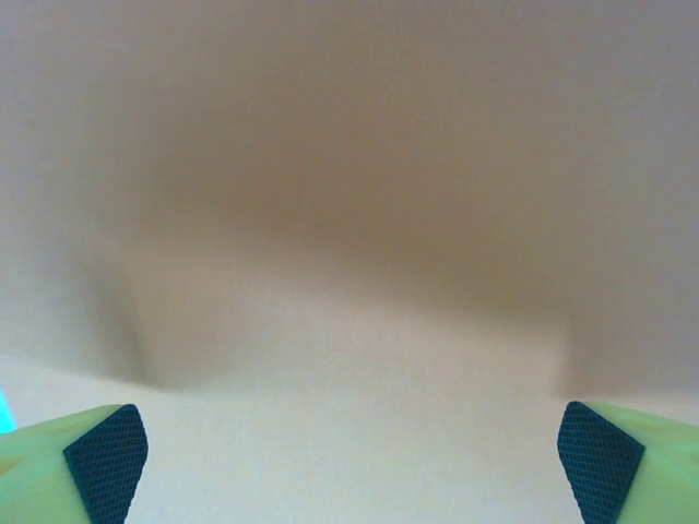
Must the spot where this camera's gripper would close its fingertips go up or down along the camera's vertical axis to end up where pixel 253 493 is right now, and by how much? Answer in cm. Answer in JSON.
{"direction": "down", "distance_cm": 3.0}

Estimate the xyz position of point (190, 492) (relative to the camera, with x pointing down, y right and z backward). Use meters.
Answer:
(0.066, -0.044, -0.122)

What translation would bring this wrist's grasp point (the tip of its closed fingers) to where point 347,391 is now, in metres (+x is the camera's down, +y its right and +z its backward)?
(-0.005, -0.001, -0.010)

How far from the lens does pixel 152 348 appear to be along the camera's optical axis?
0.099 meters

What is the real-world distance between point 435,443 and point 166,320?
7.3 cm

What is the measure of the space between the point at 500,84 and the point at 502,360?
0.059 m

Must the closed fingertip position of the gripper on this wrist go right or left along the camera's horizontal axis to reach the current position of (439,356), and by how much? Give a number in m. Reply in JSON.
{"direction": "right", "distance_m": 0.020}

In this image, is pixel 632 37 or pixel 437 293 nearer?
pixel 632 37

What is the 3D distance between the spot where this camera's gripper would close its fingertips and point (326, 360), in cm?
1.5

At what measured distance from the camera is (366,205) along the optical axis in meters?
0.081

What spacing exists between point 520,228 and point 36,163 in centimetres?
9.3

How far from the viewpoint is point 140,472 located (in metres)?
0.093

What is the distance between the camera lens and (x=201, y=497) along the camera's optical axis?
123mm

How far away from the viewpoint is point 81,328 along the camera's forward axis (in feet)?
0.318

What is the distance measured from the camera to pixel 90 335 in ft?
0.320

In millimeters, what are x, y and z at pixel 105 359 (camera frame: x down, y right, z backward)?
(23, -57, -101)

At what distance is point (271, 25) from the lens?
6.8 cm

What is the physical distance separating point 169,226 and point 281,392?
4.7 cm

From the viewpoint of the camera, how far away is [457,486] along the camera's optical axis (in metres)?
0.116

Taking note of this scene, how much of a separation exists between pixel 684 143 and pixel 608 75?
0.063 ft

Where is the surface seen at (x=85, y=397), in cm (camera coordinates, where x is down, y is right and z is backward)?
(3.4, -6.5, -10.7)

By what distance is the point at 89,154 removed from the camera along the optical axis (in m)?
0.079

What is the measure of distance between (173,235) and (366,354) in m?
0.049

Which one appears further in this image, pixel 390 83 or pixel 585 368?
pixel 585 368
